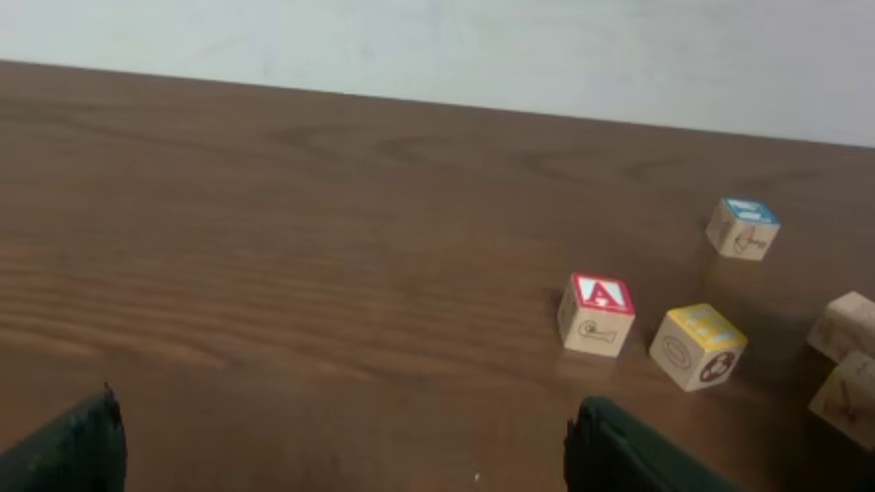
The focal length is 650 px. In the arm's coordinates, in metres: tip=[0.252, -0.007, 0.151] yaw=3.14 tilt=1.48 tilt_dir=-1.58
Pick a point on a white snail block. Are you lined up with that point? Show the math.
White snail block: pixel (740, 227)
Going straight down, the gripper lands: below the picture
Gap right in the picture ~ 0.278 m
Gap up in the picture ~ 0.294 m
Picture right, in the arm's axes = (cos(yaw), sin(yaw)) = (cos(3.14), sin(3.14)) = (-1.000, 0.002)
Picture up, in the arm's axes = (-sin(yaw), cos(yaw)) = (-0.002, -1.000)
Move = gap right * picture right + gap up * picture up = 0.278 * (-1.000, 0.002) + 0.294 * (-0.002, -1.000) = (-0.279, -0.293) m
Target = tip + move = (0.252, -0.007) + (-0.279, -0.293) = (-0.027, -0.300) m
Distance to move = sqrt((-0.279)**2 + (-0.293)**2) = 0.405 m
Lined up (within 0.02 m)? 0.405 >= 0.02, so no
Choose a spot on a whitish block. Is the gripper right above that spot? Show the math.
Whitish block: pixel (696, 349)
Going straight down, the gripper lands: below the picture
Gap right in the picture ~ 0.191 m
Gap up in the picture ~ 0.174 m
Picture right, in the arm's axes = (cos(yaw), sin(yaw)) = (cos(3.14), sin(3.14)) = (-1.000, 0.002)
Picture up, in the arm's axes = (-sin(yaw), cos(yaw)) = (-0.002, -1.000)
Move = gap right * picture right + gap up * picture up = 0.191 * (-1.000, 0.002) + 0.174 * (-0.002, -1.000) = (-0.191, -0.174) m
Target = tip + move = (0.252, -0.007) + (-0.191, -0.174) = (0.061, -0.181) m
Distance to move = sqrt((-0.191)**2 + (-0.174)**2) = 0.258 m
Lined up (within 0.02 m)? 0.258 >= 0.02, so no
